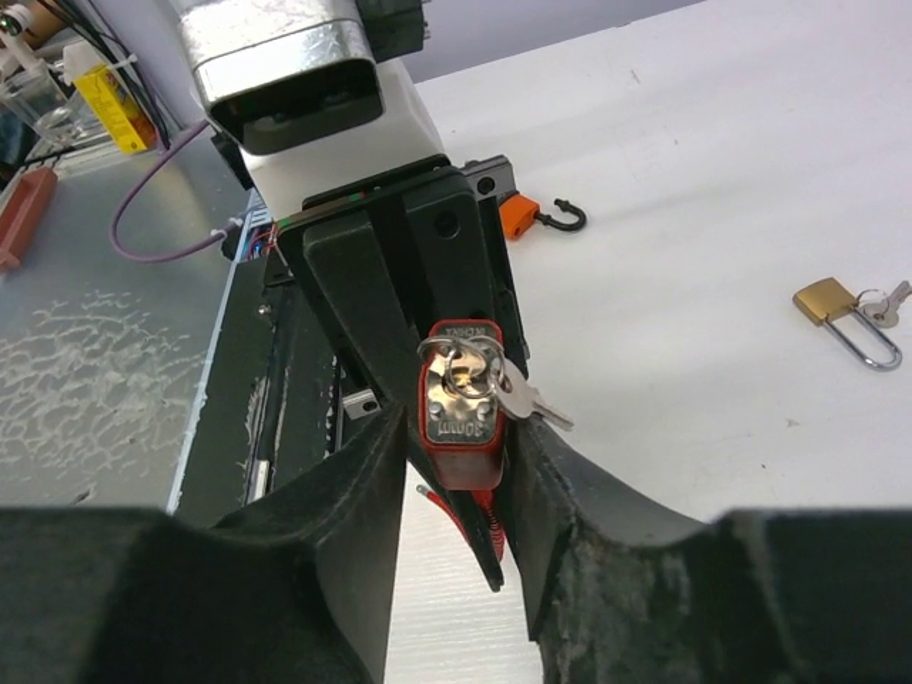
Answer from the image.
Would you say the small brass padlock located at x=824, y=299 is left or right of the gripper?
right
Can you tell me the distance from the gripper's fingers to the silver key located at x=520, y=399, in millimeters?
about 28 millimeters
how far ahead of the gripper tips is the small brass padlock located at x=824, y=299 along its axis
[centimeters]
about 18.4 centimeters
